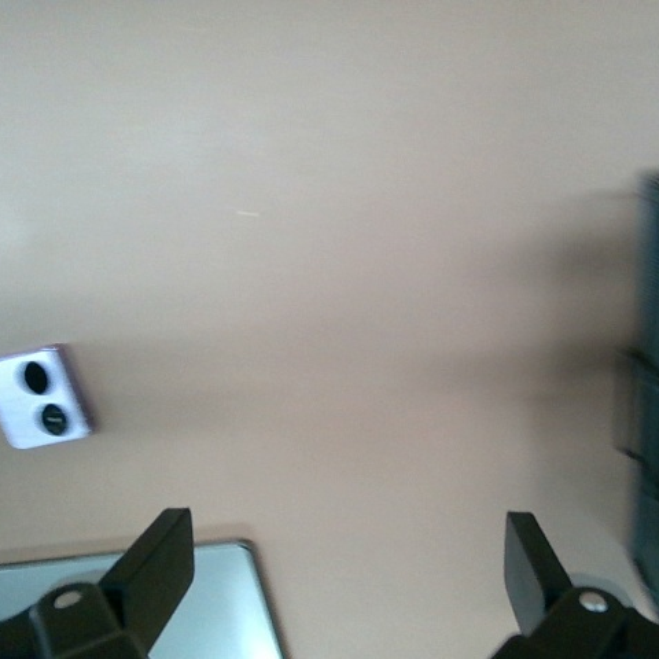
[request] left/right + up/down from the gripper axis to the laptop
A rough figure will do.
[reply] 6 in to the left, 10 in down
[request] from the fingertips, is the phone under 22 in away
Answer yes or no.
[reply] yes
